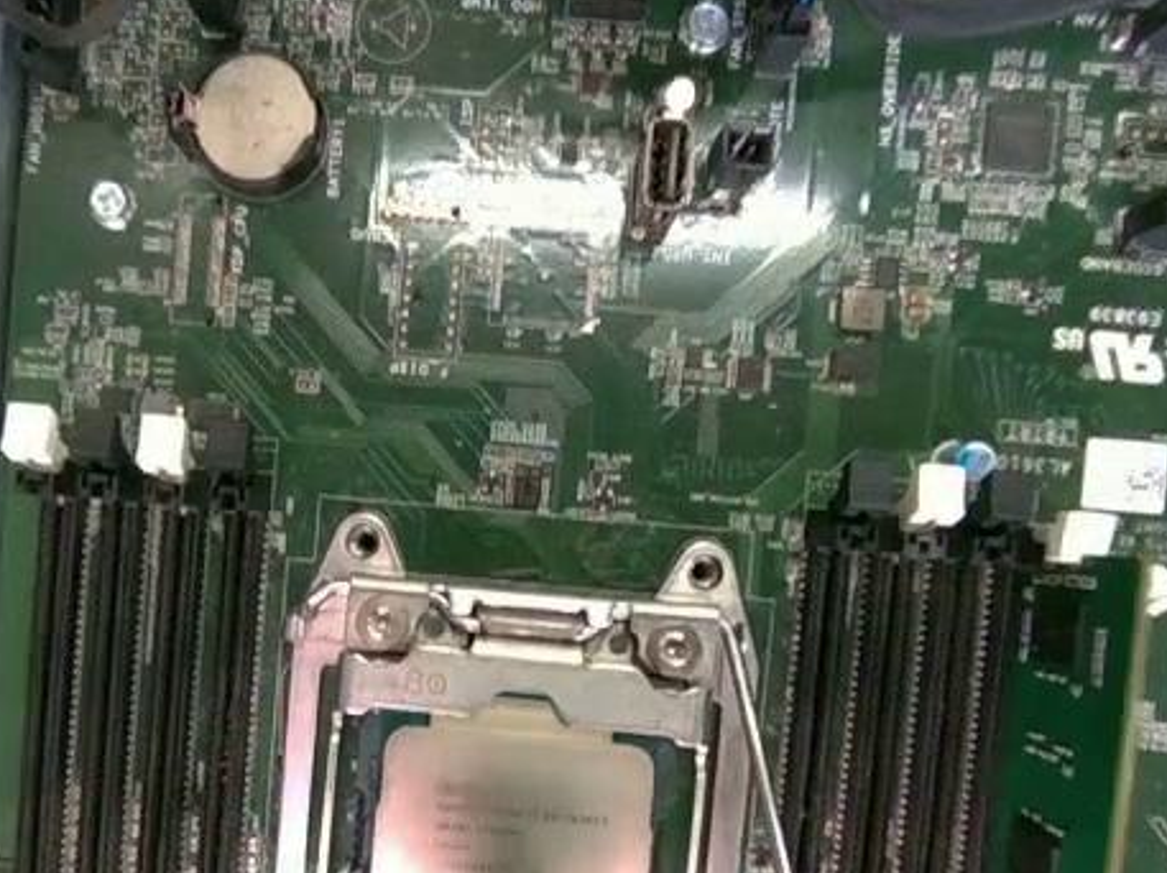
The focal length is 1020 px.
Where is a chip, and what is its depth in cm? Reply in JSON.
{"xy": [1020, 128], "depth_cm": 16.2}
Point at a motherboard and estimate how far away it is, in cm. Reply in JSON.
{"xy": [547, 373], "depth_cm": 16.5}
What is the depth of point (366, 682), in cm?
16.1
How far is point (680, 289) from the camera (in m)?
0.164
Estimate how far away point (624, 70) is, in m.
0.164
